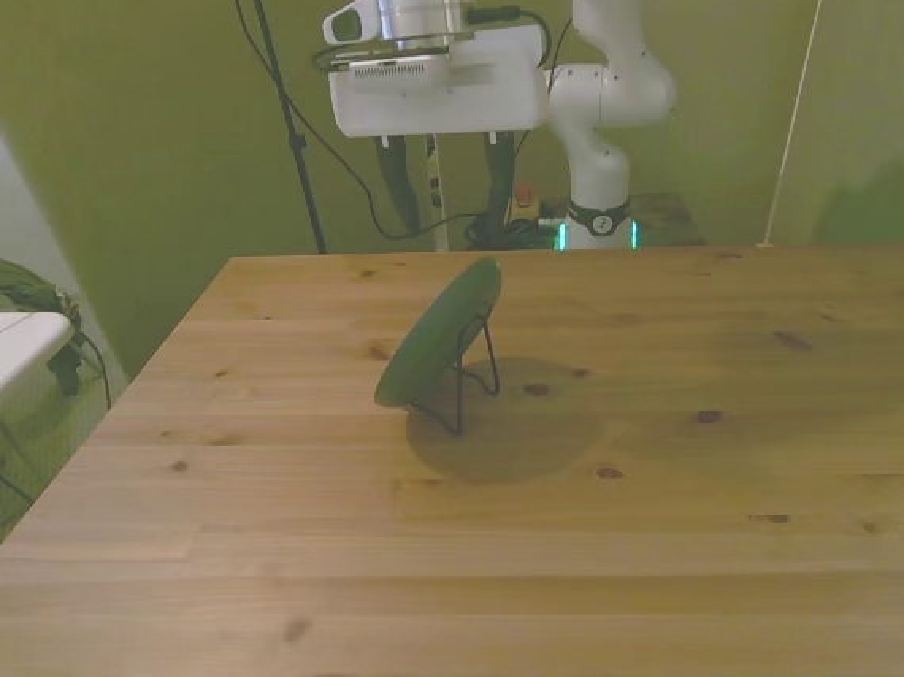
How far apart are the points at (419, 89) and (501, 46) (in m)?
0.085
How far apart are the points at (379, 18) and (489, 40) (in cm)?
8.9
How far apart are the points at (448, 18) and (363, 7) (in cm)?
7.1
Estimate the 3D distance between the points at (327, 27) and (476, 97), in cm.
14.1
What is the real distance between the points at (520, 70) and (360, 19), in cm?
13.9
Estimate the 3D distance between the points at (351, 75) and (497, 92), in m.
0.141
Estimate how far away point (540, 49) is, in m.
0.491
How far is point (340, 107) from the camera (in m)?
0.562
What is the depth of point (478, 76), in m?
0.506
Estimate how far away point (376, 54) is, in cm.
51.9
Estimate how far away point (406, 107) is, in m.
0.538
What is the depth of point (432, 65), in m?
0.517
